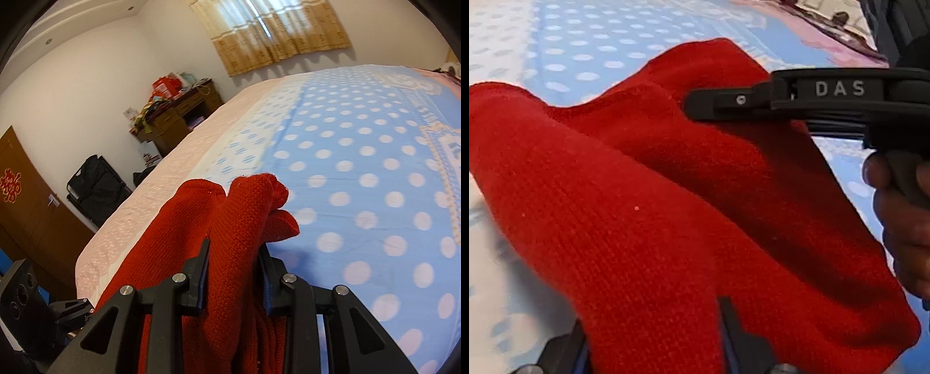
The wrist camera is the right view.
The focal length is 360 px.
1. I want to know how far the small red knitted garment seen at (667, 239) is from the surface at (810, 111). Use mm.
around 70 mm
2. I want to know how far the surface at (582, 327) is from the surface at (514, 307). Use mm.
around 129 mm
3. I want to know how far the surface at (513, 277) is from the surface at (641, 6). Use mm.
around 846 mm
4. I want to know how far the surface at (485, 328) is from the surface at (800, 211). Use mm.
around 187 mm
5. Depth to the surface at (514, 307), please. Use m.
around 0.188 m
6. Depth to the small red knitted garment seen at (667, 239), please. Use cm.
around 10.4 cm
